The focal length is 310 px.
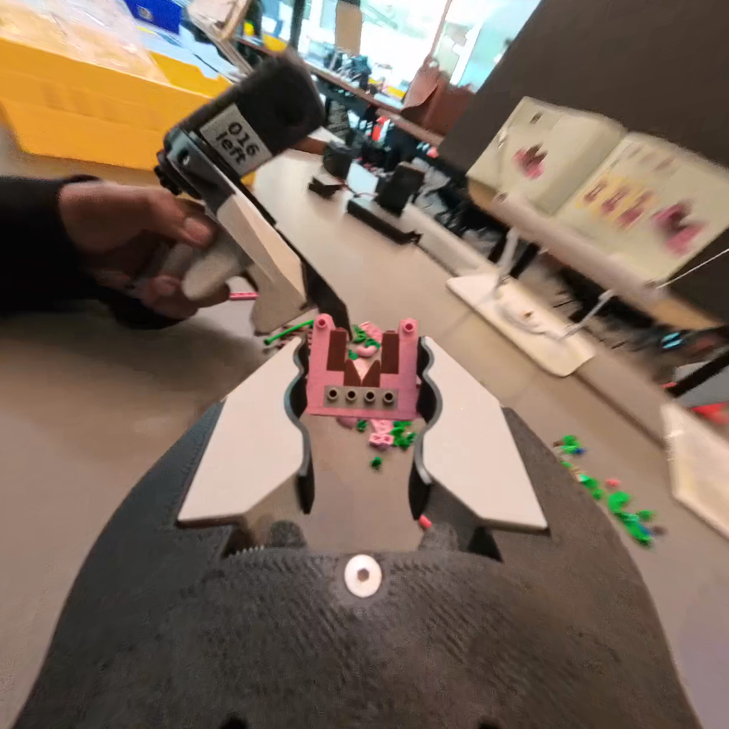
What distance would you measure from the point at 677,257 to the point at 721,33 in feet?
0.69

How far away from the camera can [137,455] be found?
0.17 meters

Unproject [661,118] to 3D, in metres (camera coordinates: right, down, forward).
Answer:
(0.305, -0.253, 0.314)

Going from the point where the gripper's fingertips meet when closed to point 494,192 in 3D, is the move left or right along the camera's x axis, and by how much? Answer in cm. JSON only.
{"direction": "right", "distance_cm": 16.9}

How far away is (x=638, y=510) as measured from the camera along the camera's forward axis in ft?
0.93

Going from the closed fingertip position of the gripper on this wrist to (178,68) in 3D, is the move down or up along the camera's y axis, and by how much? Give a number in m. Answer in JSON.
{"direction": "up", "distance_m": 0.465}

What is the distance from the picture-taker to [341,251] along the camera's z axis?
0.45 m

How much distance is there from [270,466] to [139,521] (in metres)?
0.03

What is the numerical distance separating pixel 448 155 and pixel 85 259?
17.23 inches

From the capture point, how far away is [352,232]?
0.51 metres

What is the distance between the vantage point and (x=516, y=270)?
193.2cm

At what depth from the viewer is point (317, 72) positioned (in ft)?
7.68

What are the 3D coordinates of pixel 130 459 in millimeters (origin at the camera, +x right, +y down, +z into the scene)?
(-131, 53, 170)

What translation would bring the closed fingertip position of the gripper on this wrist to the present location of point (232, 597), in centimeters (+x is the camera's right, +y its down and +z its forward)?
(-2.0, 5.0, -10.5)

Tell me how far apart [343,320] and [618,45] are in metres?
0.46

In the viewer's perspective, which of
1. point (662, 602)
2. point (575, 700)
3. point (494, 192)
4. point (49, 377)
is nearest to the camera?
point (575, 700)

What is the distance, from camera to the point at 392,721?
37mm

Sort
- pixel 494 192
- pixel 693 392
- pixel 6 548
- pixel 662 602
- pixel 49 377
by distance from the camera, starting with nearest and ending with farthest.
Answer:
pixel 6 548, pixel 49 377, pixel 662 602, pixel 494 192, pixel 693 392

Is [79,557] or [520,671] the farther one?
[79,557]

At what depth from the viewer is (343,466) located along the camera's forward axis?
0.697 ft

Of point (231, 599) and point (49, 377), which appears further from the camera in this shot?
point (49, 377)

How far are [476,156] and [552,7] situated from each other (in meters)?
0.17

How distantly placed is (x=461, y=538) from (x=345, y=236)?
1.616ft

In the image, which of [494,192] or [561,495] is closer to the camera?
[561,495]

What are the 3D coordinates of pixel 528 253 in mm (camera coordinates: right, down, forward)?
(1005, -677, 1872)

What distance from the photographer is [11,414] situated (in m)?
0.17

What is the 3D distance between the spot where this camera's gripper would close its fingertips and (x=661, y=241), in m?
0.36
